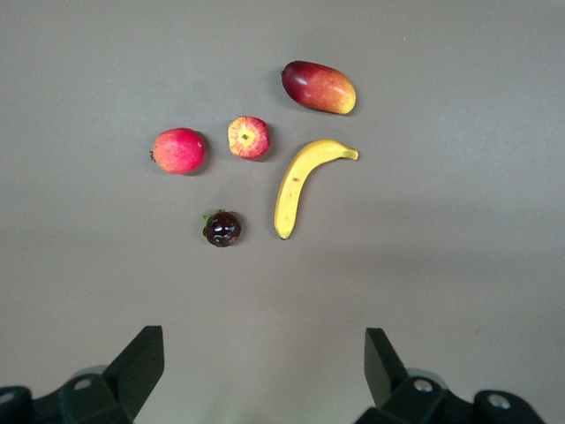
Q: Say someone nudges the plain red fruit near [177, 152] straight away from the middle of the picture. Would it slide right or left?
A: left
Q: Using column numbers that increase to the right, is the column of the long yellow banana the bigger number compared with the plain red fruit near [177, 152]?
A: yes
